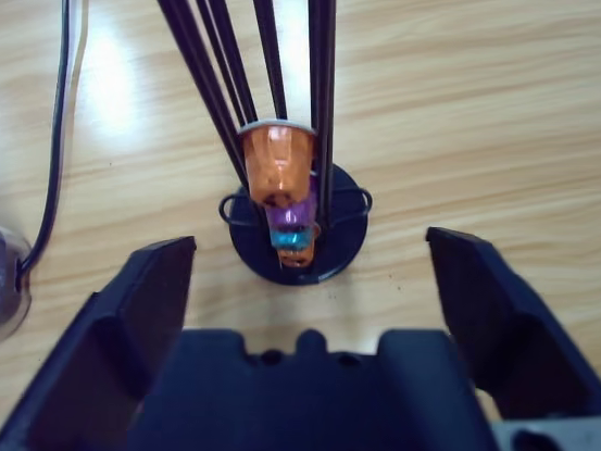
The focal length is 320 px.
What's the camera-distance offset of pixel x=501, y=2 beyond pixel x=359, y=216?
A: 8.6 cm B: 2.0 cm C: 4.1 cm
A
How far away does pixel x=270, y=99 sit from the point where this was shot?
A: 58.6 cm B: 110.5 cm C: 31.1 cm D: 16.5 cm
C
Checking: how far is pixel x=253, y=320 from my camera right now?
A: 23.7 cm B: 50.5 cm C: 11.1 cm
A
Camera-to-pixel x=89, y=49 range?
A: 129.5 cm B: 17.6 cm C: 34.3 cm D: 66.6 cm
C
